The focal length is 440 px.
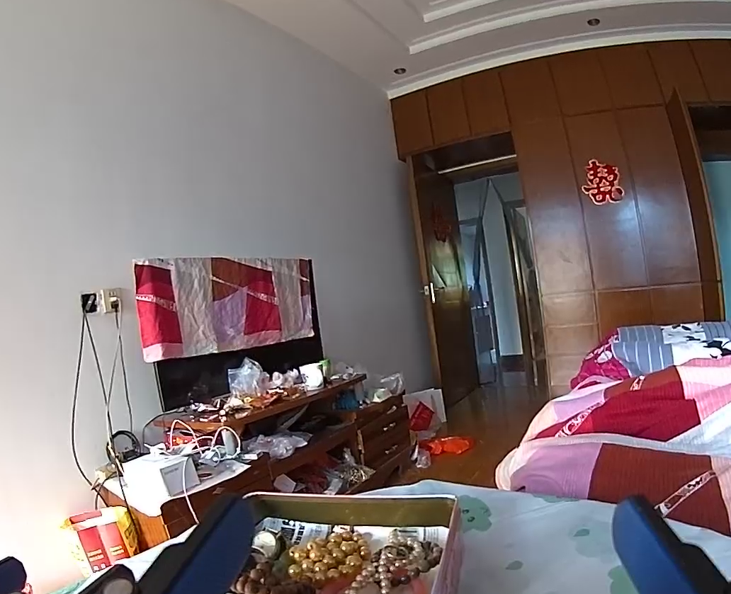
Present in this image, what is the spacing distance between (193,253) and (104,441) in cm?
83.8

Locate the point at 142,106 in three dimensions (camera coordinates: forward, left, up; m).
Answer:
(1.585, 0.986, 0.861)

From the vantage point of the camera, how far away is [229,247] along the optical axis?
1.92 m

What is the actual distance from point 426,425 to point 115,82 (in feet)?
8.44

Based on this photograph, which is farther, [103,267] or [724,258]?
[724,258]

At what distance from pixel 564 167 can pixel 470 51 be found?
3.833ft

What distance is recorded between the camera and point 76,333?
1.27m

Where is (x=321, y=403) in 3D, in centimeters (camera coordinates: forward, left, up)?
(181.6, 19.2, -45.1)

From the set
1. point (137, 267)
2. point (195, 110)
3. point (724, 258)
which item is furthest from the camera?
point (724, 258)

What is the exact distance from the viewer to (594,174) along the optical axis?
8.640 ft

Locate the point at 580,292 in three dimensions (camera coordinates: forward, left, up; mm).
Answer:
(2727, -1459, 68)

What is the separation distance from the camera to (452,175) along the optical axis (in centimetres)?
387.7

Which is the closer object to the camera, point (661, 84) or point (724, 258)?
point (661, 84)

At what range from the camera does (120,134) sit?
1.50 metres

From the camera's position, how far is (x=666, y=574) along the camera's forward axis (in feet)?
0.19

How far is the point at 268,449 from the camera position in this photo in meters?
1.37

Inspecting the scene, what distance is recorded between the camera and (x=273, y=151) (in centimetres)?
225.1

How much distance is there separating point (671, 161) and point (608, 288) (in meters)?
1.04

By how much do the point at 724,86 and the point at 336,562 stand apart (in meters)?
3.51

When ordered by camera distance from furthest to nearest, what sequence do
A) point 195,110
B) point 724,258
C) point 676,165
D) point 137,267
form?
point 724,258, point 676,165, point 195,110, point 137,267

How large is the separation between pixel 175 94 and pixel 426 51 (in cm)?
197.2

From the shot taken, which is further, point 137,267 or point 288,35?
point 288,35

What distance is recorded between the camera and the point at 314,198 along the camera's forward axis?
8.136ft
